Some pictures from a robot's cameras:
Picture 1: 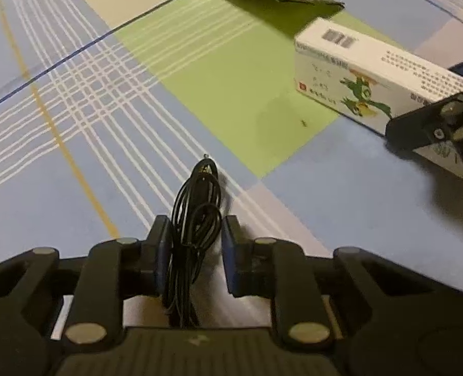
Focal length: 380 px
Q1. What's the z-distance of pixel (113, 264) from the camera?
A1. about 9.2cm

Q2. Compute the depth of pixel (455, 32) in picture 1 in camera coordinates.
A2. about 24.4cm

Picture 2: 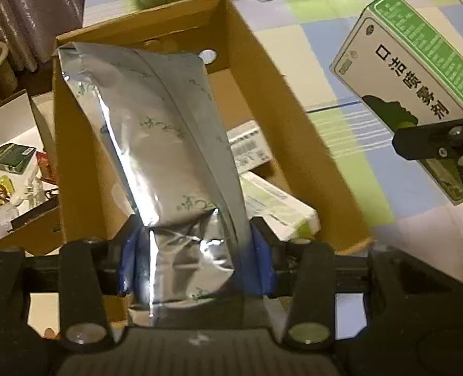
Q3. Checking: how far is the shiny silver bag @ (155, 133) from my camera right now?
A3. about 11.9cm

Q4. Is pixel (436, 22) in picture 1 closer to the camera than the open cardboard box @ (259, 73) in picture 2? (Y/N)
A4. Y

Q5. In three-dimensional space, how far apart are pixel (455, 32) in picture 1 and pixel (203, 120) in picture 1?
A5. about 21.1cm

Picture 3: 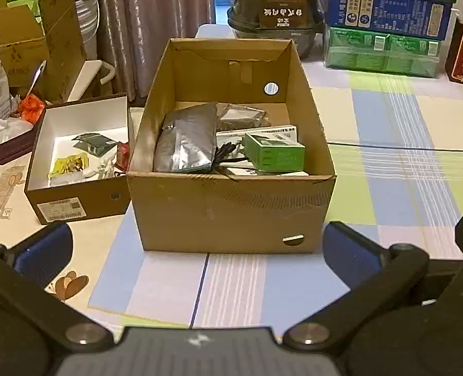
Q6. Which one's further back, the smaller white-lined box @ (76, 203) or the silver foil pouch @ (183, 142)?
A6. the smaller white-lined box

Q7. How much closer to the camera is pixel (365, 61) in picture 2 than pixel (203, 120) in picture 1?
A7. 3.5cm

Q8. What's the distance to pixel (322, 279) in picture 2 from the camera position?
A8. about 8.4cm

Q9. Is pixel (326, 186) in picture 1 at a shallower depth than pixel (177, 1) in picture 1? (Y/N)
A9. Y

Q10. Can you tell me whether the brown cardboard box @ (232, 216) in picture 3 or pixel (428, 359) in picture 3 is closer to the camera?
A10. pixel (428, 359) in picture 3

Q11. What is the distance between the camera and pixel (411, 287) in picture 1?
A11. about 8.1cm

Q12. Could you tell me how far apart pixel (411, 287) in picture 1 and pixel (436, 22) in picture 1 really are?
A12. about 25.8cm

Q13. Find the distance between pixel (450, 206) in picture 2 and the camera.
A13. about 40.1cm

